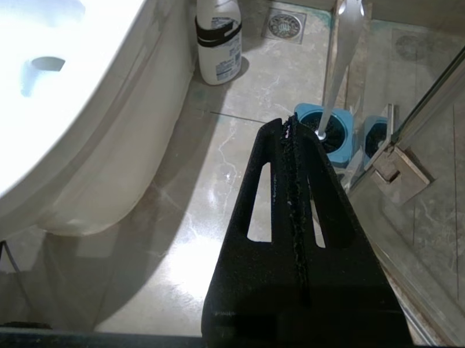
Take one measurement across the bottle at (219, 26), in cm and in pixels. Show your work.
Actual size ≈ 8.1 cm
Edges: (196, 26), (241, 26)
Size in pixels = 241 − 196 = 45 px
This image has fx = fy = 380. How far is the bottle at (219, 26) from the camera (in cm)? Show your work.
Distance from the camera = focal length × actual size / size in pixels = 380 × 8.1 / 45 = 68.4 cm
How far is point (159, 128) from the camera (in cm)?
68.3
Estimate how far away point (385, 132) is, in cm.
43.3
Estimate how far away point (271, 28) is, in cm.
88.3
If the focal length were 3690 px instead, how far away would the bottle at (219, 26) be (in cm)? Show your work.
Distance from the camera = focal length × actual size / size in pixels = 3690 × 8.1 / 45 = 664.2 cm
